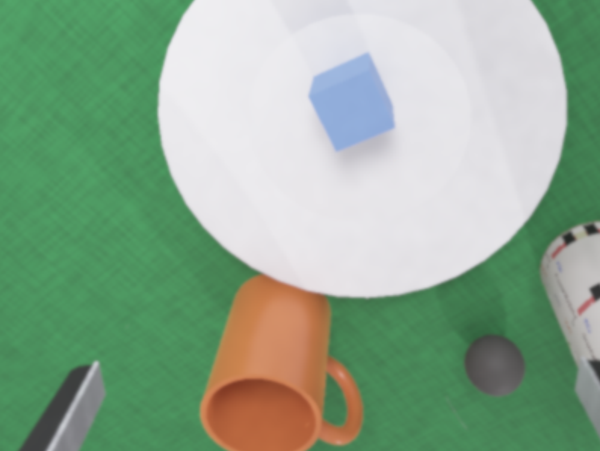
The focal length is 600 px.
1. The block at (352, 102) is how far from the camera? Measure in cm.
It's roughly 30.2 cm from the lens.
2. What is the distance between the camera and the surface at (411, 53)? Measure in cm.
Maybe 31.9 cm.
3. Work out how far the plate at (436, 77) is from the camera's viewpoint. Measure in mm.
325 mm from the camera.
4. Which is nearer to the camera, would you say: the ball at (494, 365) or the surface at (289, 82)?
The surface at (289, 82) sits closer.
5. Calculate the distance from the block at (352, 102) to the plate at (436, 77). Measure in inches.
About 2.2 in.
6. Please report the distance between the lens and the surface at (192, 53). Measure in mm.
Looks like 320 mm.
